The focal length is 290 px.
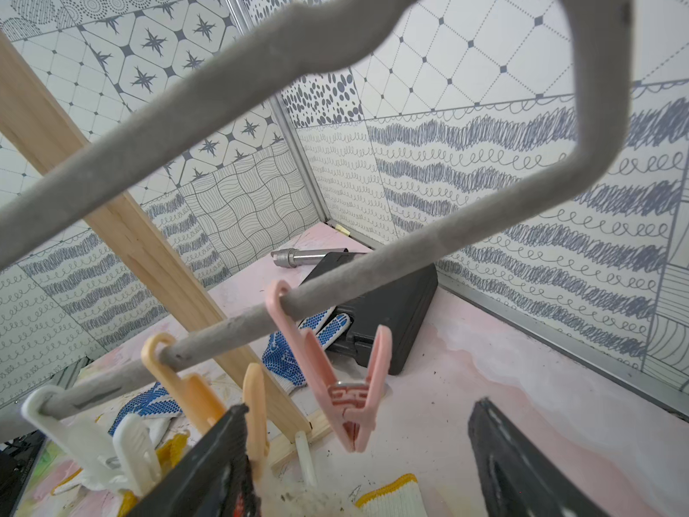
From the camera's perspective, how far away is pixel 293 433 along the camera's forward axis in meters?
0.360

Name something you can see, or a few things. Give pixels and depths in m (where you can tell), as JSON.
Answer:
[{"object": "orange peg", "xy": [197, 393], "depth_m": 0.133}, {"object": "pink peg", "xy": [346, 393]}]

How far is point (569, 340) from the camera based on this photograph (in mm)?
354

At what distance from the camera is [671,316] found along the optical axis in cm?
25.1

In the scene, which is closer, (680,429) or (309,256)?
(680,429)

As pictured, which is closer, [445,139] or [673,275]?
[673,275]

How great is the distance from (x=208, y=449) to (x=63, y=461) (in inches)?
26.23

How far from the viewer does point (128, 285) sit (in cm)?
77.4

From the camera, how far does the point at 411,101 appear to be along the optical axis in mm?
395

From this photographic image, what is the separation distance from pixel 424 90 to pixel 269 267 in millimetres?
581

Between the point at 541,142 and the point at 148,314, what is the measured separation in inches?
36.99

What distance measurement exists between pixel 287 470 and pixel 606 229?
419 millimetres

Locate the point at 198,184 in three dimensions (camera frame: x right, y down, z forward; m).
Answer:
(-0.385, -0.183, 0.781)

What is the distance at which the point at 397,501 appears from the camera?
27.6cm

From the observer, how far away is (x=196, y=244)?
821mm

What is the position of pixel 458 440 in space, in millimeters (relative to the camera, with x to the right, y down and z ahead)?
(122, 180, 306)

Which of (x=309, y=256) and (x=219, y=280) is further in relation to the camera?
(x=219, y=280)

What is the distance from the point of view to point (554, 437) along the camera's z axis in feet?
0.905
